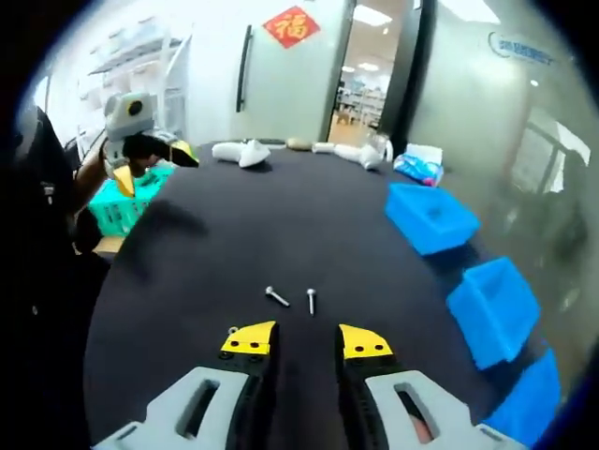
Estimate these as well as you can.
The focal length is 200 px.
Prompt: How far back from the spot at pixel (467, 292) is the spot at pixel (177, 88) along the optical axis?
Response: ~91.7 cm

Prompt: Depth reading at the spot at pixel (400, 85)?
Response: ~52.6 cm

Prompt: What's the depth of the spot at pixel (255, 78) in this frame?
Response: ~116.2 cm

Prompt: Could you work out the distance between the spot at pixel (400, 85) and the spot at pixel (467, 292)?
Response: ~72.4 cm

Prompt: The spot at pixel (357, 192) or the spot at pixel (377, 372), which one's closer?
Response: The spot at pixel (377, 372)

